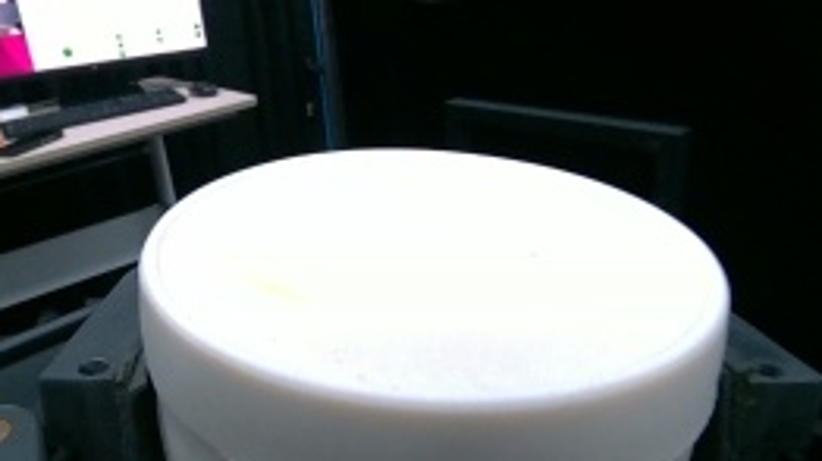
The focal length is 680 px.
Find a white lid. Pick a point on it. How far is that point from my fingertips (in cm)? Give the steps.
Where the fingertips would meet: pixel (397, 315), depth ≈ 11.4 cm
White lid: pixel (437, 318), depth ≈ 6.4 cm
Forward = object depth - fingertip depth = 6.4 - 11.4 = -5.0 cm
Right of the fingertips ≈ 0.0 cm
Down from the fingertips ≈ -0.3 cm
Total distance = √(forward² + right² + down²) = √((-5.0)² + 0.0² + (-0.3)²) = 5.0 cm
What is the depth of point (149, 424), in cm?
7.7
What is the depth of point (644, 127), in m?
0.27
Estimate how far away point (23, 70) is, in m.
1.67
